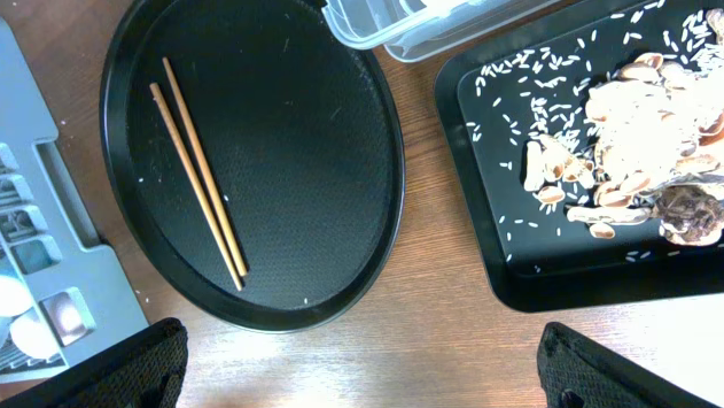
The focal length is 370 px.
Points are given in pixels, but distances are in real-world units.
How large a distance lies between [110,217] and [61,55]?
20.7 cm

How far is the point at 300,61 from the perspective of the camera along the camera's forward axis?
324 millimetres

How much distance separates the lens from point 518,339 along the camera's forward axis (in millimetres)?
317

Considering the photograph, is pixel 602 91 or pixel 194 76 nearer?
pixel 602 91

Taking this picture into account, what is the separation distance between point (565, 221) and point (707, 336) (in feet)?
0.41

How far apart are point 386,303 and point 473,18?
9.95 inches

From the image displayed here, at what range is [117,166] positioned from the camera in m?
0.44

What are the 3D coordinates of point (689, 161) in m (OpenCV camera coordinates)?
(0.204, -0.027, 0.231)

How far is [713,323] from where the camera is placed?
259 mm

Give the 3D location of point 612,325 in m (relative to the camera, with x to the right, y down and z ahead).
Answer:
(0.192, 0.094, 0.285)

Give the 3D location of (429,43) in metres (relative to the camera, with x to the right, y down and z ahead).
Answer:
(0.050, -0.119, 0.275)

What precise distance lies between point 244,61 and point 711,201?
366 mm

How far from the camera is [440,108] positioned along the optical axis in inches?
10.26

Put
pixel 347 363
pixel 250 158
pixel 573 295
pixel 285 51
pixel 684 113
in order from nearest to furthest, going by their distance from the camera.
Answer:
pixel 684 113
pixel 573 295
pixel 285 51
pixel 250 158
pixel 347 363

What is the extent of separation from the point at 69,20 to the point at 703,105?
23.82 inches

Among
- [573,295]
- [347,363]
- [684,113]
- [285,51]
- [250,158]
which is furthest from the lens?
[347,363]

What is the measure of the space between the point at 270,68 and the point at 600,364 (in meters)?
0.33

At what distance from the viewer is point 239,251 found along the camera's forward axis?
411 millimetres

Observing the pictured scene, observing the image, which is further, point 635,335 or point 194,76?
point 194,76

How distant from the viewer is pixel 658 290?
9.30 inches

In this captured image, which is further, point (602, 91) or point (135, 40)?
point (135, 40)

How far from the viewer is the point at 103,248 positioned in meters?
0.49

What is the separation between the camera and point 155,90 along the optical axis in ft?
1.29
